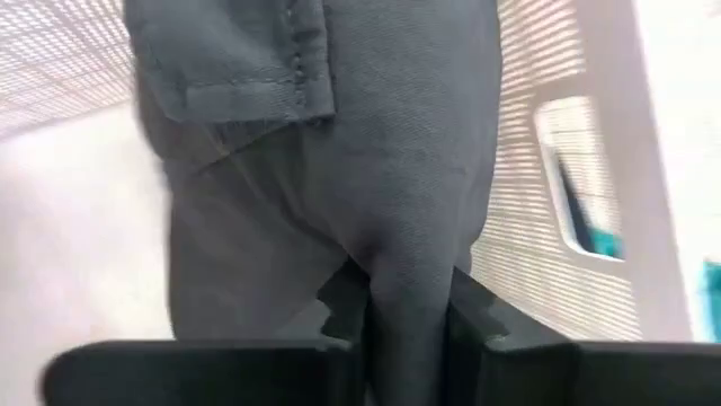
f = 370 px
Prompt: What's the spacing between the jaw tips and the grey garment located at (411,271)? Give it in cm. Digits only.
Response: 3.5

